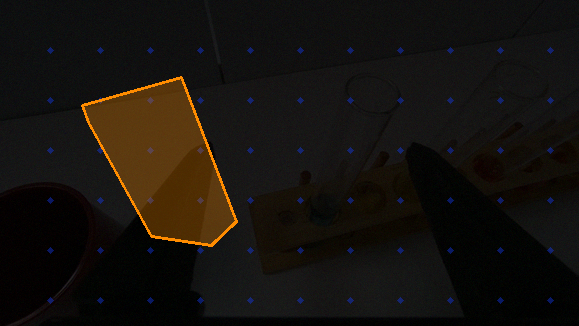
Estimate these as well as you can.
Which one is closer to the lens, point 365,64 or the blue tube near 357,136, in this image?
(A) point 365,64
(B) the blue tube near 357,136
(B)
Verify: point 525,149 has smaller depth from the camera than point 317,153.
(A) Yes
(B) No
(A)
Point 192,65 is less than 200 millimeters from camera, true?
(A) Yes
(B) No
(B)
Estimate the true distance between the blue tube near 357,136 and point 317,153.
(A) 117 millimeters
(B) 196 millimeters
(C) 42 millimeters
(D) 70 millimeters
(B)
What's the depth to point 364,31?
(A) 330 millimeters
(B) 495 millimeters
(A)
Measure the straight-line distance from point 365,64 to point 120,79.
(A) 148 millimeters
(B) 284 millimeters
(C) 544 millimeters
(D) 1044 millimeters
(B)
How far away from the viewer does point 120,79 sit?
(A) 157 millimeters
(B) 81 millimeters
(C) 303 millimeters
(C)
